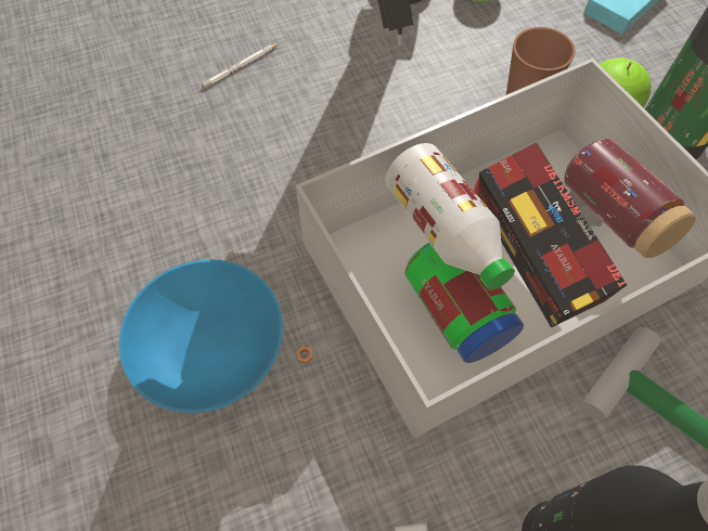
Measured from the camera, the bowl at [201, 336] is 66.7 cm away.
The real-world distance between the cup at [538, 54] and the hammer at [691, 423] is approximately 47.9 cm.
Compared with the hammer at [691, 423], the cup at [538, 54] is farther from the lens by 19.1 cm.
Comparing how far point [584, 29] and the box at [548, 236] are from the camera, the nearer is the box at [548, 236].
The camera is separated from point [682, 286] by 65.7 cm.
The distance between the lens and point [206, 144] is 79.9 cm.
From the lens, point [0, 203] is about 75.5 cm away.
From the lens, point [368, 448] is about 61.6 cm away.
